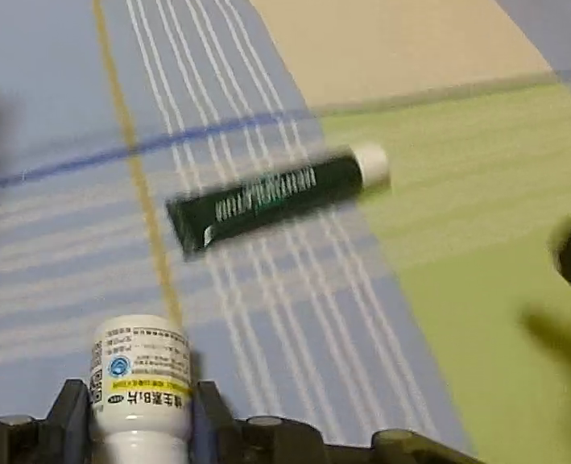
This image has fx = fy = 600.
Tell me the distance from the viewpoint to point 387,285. In this image, the depth of point 387,285 is roughly 20.1cm.
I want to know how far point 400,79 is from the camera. Along the camera's viewing axis, point 400,79 is 26.5cm out.
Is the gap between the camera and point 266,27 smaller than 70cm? yes
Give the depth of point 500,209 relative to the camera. Point 500,209 lies at roughly 22.8cm from the camera.
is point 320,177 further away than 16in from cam no
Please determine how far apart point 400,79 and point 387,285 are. A straight line from point 400,79 to point 387,285 would be 10.9cm long.
